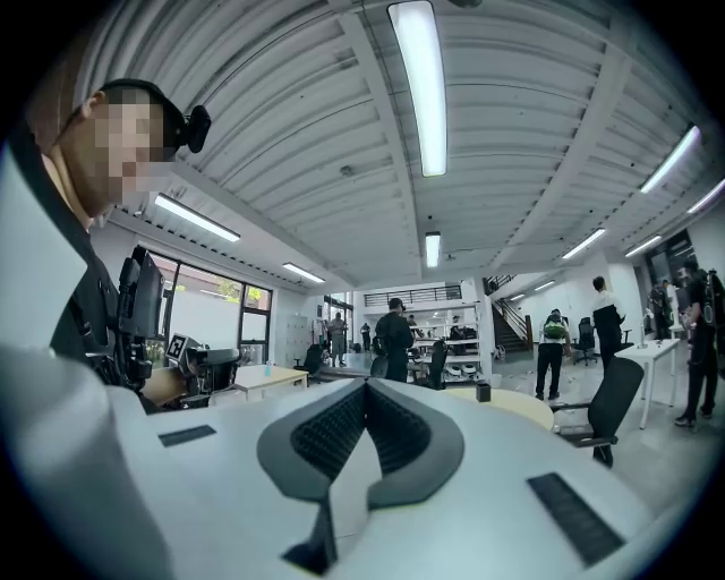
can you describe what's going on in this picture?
it's a wide fisheye view of a big, bright indoor workspace with white tables, black office chairs and a corrugated ceiling. several people are standing around the room, and someone wearing a cap with a device on it is close by on the left. a dark gripper sits in the foreground over a white surface.

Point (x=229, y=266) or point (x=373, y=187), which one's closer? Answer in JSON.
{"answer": "point (x=373, y=187)"}

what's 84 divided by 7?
12

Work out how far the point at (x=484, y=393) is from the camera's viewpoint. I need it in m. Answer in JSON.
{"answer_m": 0.96}

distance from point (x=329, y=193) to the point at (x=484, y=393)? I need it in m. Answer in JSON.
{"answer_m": 2.42}

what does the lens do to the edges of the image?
curves things, with dark corners

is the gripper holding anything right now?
no, it doesn't look like it

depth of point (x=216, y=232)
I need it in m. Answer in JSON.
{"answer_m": 1.72}

